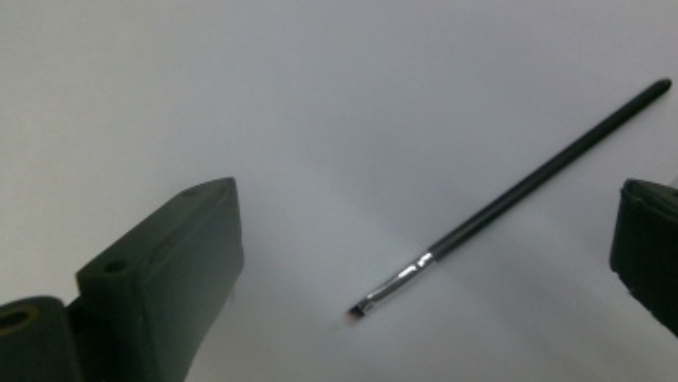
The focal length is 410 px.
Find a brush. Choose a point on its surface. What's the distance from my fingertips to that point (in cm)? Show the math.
Where the fingertips would meet: at (420, 191), depth ~ 11.2 cm
Brush: at (512, 195), depth ~ 15.0 cm
Ahead = object depth - fingertip depth = 15.0 - 11.2 = 3.8 cm
Right of the fingertips ~ 3.7 cm
Down from the fingertips ~ 0.4 cm
Straight-line distance = sqrt(ahead**2 + right**2 + down**2) = sqrt(3.8**2 + 3.7**2 + 0.4**2) = 5.3 cm
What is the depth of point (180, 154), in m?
0.17
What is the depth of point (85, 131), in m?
0.18
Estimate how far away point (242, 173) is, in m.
0.17
